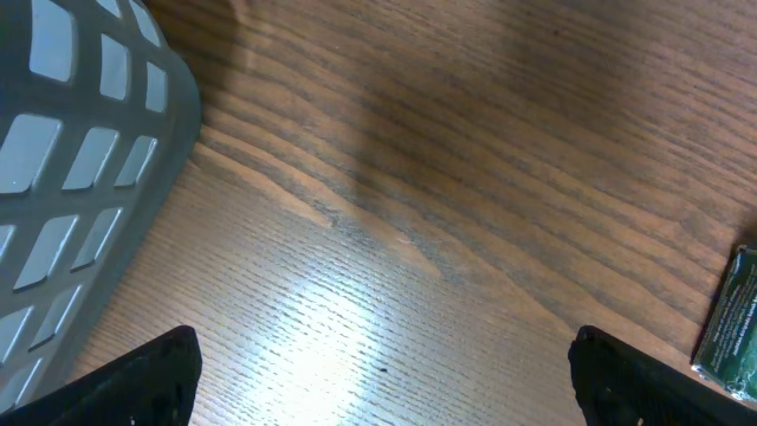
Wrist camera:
how far ahead of the gripper tips is the dark green ointment box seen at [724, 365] along its axis
Roughly is fine.
=> 5 cm
Using the camera on my hand, how far up or down is the dark green ointment box from where I point? Roughly is fine.
=> 6 cm down
Is the dark green ointment box to the gripper's left or to its right?
=> right
